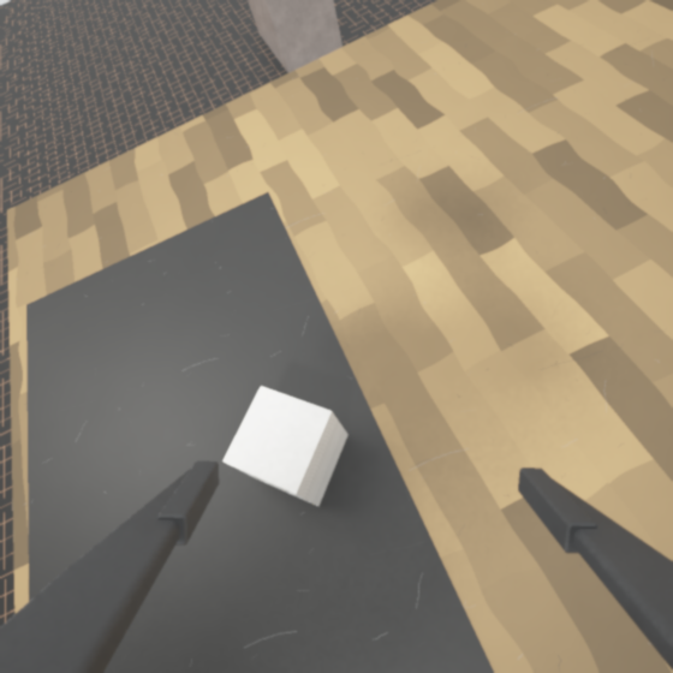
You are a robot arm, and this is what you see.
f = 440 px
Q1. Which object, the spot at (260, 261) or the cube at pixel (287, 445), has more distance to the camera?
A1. the spot at (260, 261)

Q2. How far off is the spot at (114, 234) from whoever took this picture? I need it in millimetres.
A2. 376 mm

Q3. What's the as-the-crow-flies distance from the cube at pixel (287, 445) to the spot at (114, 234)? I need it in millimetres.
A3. 270 mm

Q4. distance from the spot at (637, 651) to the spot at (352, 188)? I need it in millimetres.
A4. 311 mm

